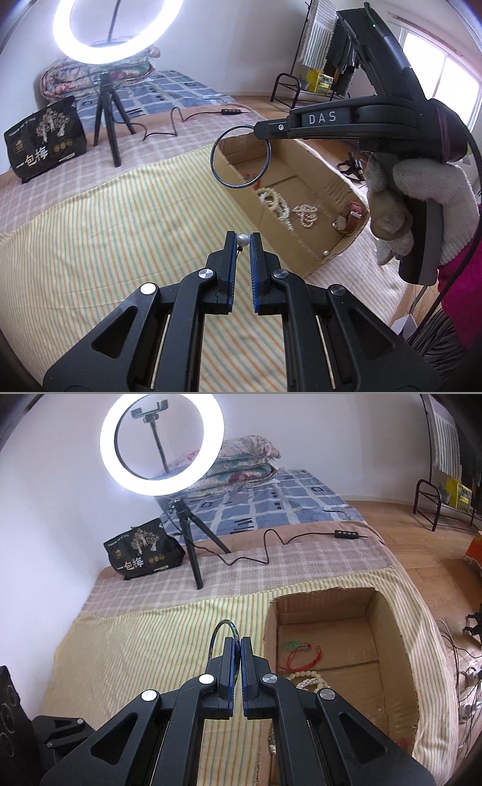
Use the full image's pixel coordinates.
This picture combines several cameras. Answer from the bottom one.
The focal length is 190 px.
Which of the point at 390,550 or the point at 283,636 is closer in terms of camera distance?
the point at 283,636

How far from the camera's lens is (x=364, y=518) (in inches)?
41.13

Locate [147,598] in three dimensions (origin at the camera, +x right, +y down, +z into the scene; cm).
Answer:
(-22.5, 1.0, 42.7)

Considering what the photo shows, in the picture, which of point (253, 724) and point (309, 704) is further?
point (253, 724)

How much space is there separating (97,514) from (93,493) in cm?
10.5

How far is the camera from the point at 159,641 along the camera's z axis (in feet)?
1.07

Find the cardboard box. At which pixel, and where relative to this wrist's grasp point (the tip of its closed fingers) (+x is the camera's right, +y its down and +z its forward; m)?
[392, 635], offset (0.199, 0.016, 0.044)

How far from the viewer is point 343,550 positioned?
374 mm

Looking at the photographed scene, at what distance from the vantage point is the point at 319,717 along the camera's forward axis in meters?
0.06

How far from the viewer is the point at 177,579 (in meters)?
0.45

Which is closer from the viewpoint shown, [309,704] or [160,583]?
[309,704]

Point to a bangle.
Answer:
(223, 635)

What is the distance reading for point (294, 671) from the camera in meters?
0.23

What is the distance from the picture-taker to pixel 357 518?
487 millimetres

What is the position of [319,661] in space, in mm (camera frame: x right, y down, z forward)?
(114, 92, 224)

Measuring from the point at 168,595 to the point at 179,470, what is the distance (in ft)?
0.91

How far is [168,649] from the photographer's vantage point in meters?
0.31

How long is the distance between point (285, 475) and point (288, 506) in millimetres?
649

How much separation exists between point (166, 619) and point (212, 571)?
0.510ft
